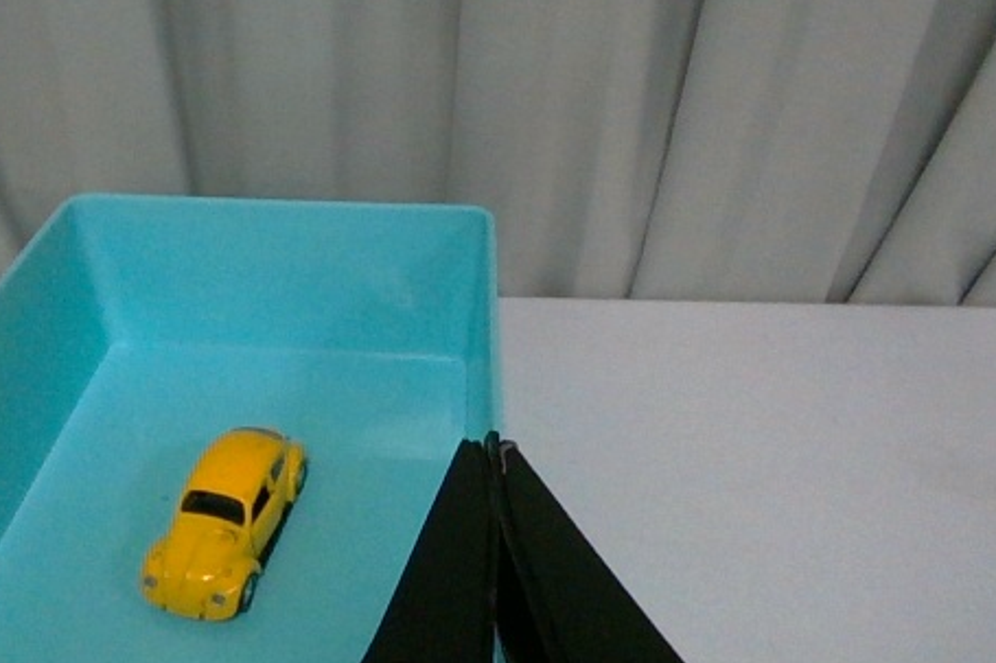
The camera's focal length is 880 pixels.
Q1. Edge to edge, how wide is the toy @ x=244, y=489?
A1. ~44mm

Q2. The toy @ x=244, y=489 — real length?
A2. ~90mm

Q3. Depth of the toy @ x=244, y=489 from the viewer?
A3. ~386mm

